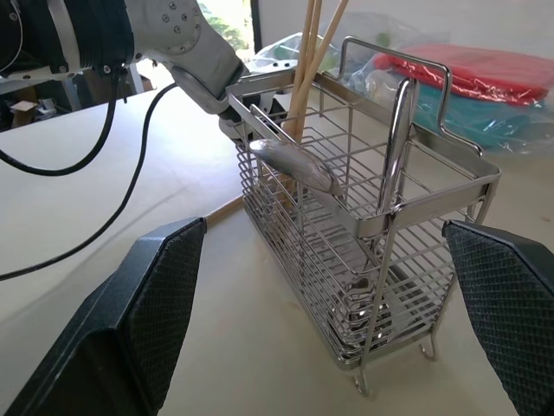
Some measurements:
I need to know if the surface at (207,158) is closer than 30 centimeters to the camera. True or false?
False
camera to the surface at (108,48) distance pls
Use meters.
0.248 meters
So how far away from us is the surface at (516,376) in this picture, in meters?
0.069 meters
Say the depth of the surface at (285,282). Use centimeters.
30.5 centimeters
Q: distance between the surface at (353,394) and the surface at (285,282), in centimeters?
10.8 centimeters
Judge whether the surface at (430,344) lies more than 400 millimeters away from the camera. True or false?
False
